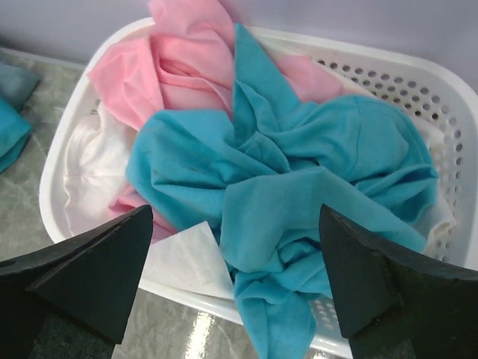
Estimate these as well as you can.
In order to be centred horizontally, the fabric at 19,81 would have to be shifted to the right.
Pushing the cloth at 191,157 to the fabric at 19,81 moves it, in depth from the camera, farther
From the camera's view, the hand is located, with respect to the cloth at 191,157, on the right.
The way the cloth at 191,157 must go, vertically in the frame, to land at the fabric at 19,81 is up.
